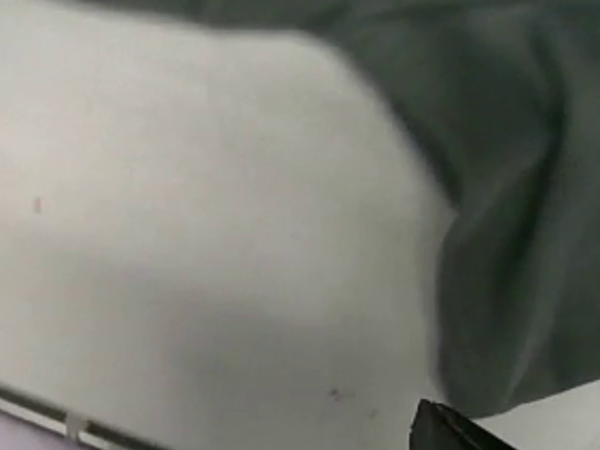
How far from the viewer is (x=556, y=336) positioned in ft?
0.79

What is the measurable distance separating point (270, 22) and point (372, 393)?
11.3cm

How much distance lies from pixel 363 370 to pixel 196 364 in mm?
53

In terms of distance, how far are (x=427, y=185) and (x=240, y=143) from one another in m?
0.05

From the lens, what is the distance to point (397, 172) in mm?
233

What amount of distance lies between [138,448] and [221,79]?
12.6 cm

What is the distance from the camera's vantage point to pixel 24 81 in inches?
9.27

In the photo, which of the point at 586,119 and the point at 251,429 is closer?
the point at 586,119

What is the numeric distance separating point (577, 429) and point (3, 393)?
18.5 centimetres

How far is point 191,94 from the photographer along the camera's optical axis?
0.23 metres

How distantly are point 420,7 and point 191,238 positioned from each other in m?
0.09

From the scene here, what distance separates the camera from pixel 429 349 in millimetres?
250

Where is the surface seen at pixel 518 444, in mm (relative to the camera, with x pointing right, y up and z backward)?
(67, -68, -256)

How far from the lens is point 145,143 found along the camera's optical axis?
238 millimetres

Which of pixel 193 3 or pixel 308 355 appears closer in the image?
pixel 193 3

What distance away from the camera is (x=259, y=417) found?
0.26m

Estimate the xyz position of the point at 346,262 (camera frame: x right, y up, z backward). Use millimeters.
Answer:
(13, -11, -243)

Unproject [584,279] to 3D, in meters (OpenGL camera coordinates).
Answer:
(0.078, -0.015, -0.235)

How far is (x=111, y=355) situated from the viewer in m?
0.26

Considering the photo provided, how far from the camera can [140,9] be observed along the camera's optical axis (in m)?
0.23

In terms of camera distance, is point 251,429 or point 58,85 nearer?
point 58,85
